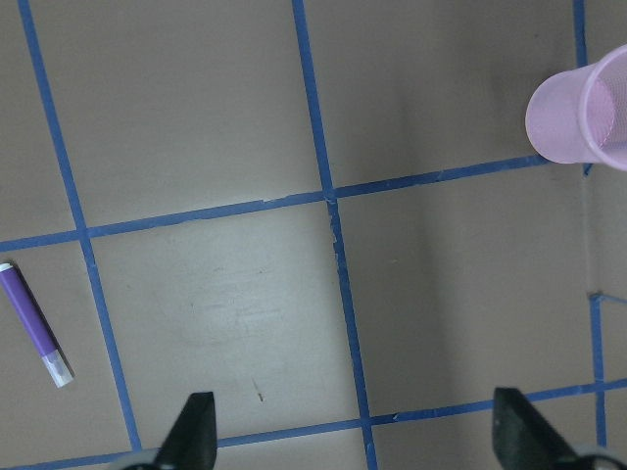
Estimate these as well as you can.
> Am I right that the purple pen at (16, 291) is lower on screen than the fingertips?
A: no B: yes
A
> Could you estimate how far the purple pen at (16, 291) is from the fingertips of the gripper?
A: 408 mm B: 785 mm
A
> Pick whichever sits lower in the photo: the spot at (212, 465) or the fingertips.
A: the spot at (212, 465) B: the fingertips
A
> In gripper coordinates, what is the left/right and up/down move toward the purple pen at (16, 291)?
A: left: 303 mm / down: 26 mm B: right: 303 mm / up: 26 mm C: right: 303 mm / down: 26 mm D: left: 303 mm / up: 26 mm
A
